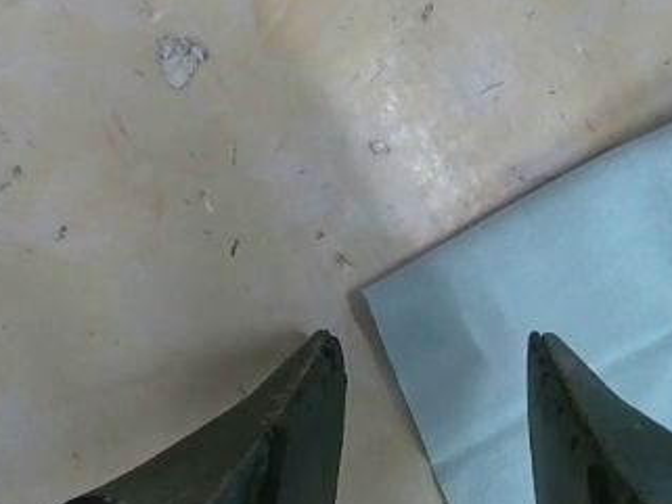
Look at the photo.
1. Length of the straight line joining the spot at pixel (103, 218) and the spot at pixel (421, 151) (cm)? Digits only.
5.9
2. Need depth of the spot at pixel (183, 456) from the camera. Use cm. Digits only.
9.4
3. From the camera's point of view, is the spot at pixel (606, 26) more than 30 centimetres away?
No
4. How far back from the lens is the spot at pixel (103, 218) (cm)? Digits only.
14.5
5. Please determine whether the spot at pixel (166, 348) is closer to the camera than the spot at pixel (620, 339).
Yes
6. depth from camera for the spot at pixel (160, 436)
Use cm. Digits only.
14.8
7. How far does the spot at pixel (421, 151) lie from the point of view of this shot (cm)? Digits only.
15.9
